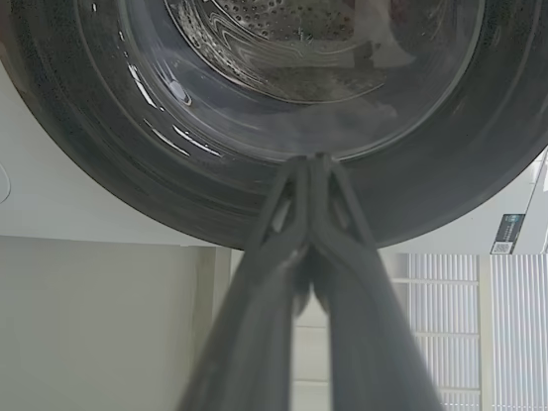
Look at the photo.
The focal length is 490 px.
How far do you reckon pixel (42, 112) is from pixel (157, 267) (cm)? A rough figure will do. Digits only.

103

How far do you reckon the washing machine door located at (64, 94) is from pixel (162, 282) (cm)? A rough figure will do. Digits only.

109

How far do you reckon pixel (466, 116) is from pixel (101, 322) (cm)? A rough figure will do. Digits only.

98

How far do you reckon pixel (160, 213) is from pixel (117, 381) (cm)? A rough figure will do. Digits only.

87

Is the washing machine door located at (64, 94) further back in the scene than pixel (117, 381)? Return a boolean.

False

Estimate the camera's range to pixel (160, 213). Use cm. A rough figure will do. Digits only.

51

